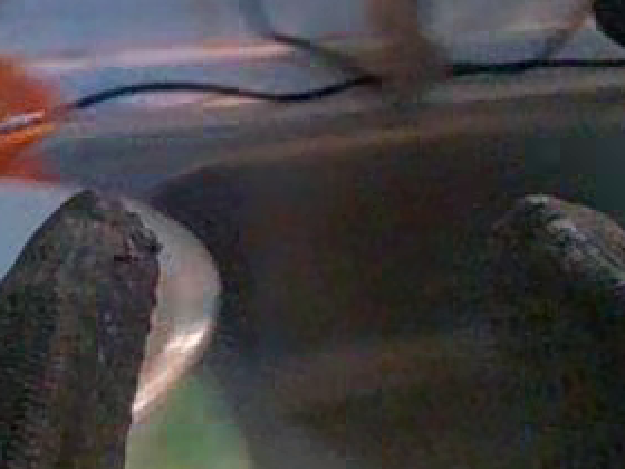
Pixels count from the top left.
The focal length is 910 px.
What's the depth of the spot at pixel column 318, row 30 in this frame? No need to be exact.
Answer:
~61 centimeters
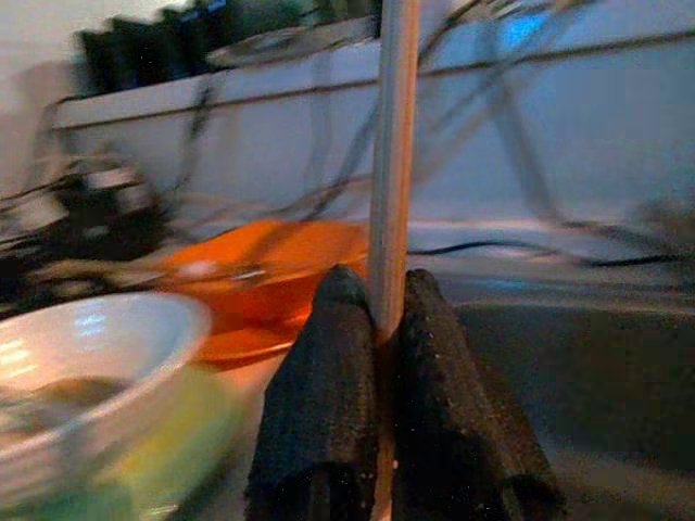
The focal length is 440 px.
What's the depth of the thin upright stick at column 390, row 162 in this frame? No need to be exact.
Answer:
~7 centimeters
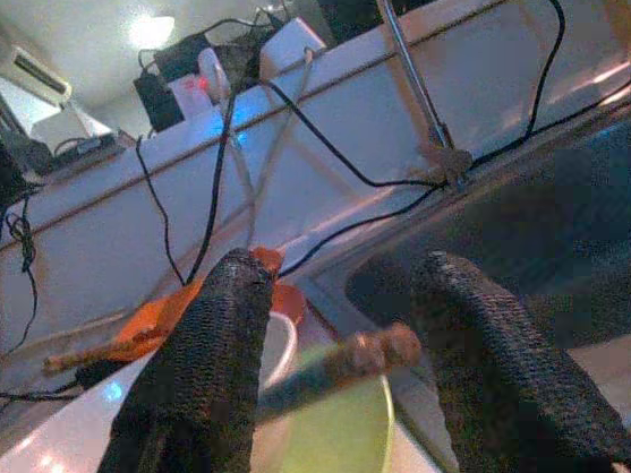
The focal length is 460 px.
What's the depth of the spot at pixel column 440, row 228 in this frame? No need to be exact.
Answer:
~56 centimeters
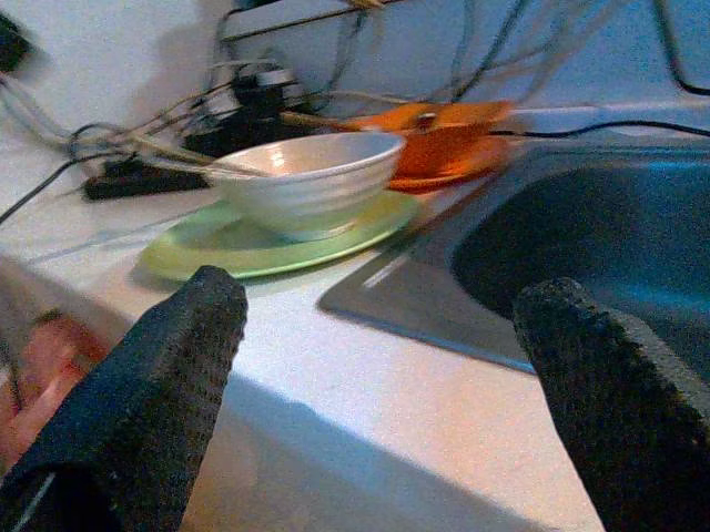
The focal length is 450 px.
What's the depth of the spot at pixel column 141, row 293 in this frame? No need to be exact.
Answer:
~34 centimeters
